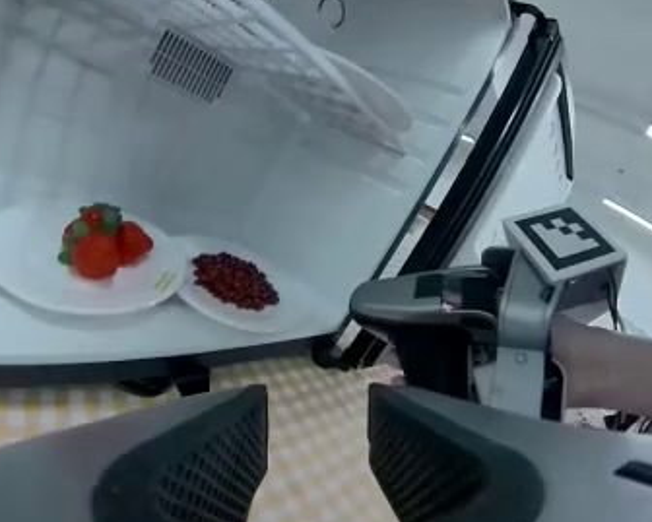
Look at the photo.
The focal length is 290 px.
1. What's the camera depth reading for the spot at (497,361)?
~15.1 cm.
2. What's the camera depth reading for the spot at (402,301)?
~20.3 cm.
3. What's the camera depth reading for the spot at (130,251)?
~19.0 cm.
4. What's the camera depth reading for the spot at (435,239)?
~29.7 cm.
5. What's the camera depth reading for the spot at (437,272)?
~20.1 cm.
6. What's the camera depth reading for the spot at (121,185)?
~27.8 cm.
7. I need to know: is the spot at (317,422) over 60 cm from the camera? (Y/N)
N.
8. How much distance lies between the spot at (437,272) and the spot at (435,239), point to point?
~10.7 cm.
